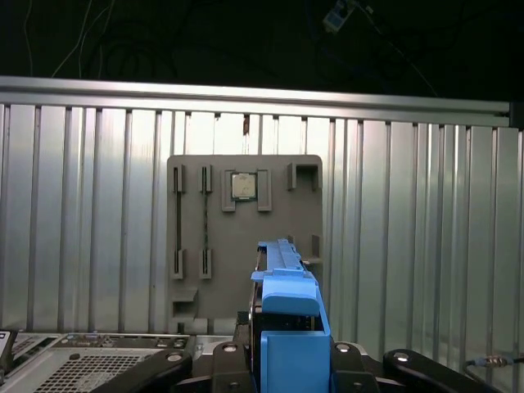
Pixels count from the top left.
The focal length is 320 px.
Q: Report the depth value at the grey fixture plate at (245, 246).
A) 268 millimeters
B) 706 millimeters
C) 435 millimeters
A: C)
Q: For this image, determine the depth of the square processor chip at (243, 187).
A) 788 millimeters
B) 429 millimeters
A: B)
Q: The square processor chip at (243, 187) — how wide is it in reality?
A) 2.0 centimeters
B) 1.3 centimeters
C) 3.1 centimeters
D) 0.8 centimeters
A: C)
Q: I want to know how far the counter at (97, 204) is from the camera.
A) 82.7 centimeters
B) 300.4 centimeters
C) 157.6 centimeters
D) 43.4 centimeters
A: D)
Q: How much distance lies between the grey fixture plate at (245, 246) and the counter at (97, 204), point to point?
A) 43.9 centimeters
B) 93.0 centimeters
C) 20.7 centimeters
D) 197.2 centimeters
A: C)
